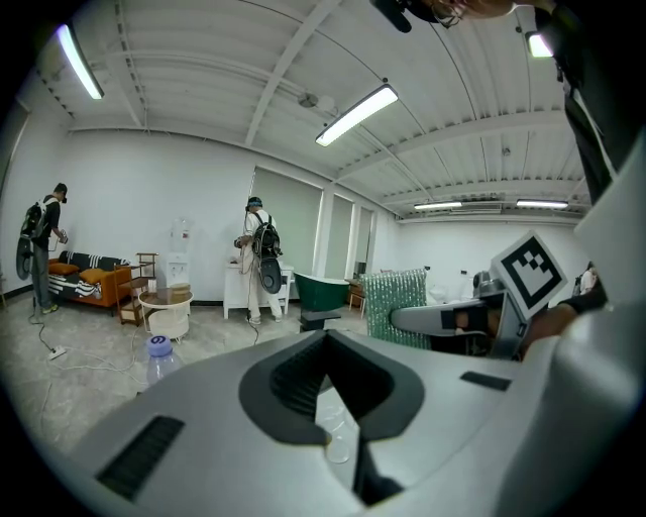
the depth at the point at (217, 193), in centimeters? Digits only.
209.1
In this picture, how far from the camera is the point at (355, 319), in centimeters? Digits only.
247.1
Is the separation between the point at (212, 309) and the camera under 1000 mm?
No.
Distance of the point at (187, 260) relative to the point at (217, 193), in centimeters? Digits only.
118.6
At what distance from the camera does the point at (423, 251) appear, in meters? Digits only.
4.416
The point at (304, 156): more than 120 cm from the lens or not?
Yes.
